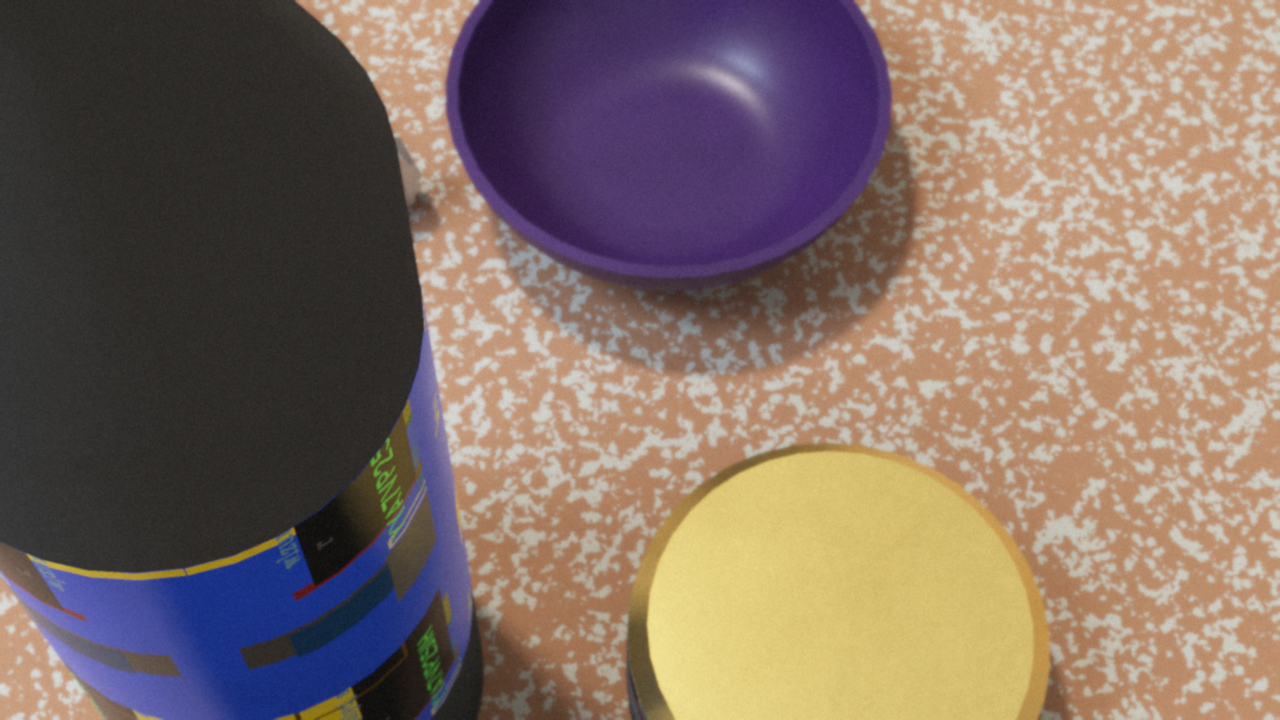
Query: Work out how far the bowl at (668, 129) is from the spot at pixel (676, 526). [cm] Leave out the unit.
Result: 12.6
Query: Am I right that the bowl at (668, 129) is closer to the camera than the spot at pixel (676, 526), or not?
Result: No
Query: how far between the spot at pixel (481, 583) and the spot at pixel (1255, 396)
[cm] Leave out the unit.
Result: 18.6
